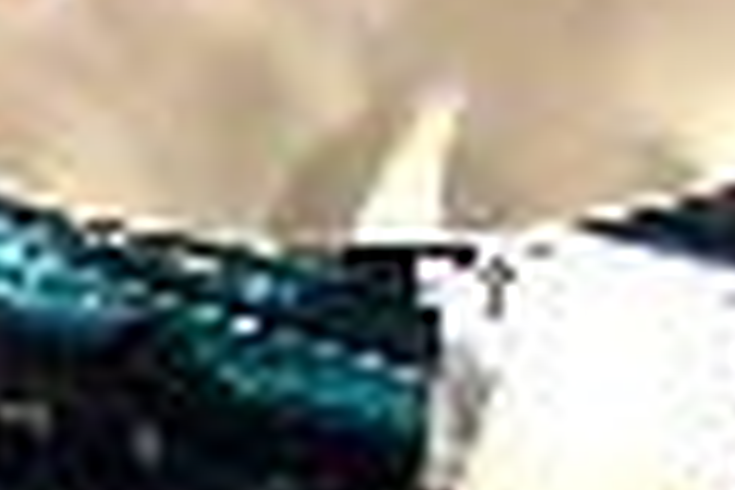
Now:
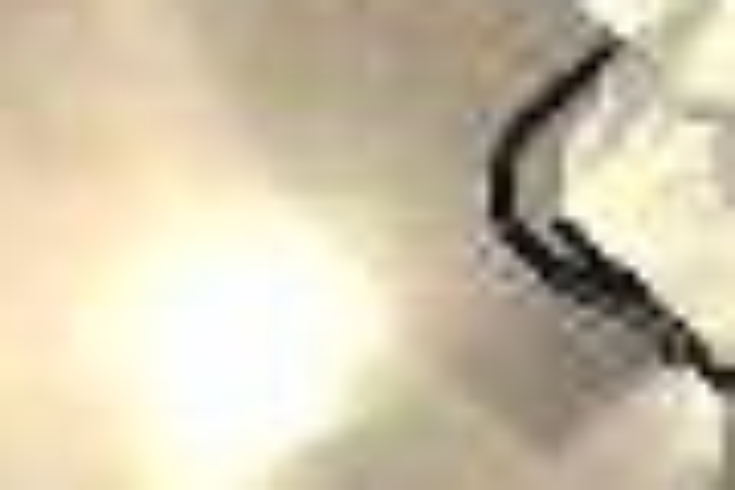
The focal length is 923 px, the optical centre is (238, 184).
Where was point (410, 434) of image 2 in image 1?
out of view
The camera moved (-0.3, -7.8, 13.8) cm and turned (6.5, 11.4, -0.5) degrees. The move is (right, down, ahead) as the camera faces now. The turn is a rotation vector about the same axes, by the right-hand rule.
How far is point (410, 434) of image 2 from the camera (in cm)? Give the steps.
Same point in image 1: out of view, so can't triangulate
Depth by eye ≈ 12.6 cm
